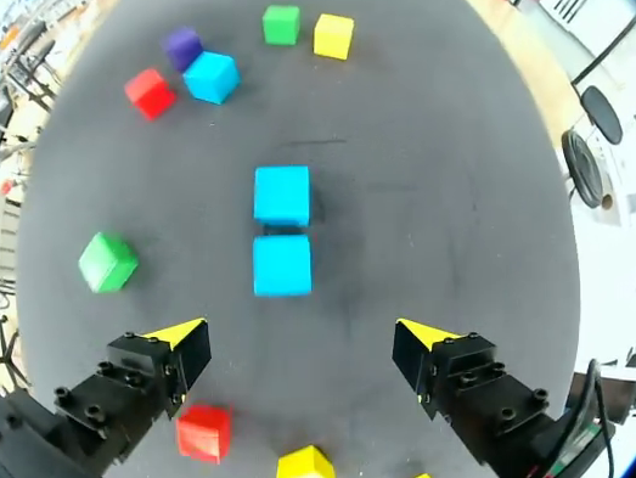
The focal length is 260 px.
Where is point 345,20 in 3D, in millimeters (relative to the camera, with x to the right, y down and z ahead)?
(27, -197, 168)

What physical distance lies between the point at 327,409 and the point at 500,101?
0.34 metres

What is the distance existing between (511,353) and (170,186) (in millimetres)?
316

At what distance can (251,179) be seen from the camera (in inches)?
6.76

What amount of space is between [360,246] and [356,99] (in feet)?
0.40

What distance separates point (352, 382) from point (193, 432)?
0.366 feet

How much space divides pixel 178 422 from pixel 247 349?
7.3cm

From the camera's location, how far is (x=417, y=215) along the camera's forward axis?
17.5cm

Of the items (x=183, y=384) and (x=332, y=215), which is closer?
(x=183, y=384)

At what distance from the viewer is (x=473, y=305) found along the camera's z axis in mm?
168

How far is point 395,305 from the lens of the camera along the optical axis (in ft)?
0.54

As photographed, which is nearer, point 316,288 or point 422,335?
point 422,335

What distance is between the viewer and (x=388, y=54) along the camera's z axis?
20.0 cm

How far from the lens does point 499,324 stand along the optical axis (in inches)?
6.57

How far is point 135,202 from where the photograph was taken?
6.44 inches

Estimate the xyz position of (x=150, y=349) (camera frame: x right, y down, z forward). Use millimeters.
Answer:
(-51, 34, 61)

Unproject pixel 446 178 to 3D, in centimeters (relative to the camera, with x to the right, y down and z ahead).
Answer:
(10.3, -4.8, 18.2)

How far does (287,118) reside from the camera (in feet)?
0.59

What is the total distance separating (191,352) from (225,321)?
77 millimetres

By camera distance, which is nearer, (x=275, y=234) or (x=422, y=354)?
(x=422, y=354)

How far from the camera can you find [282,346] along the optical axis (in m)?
0.16
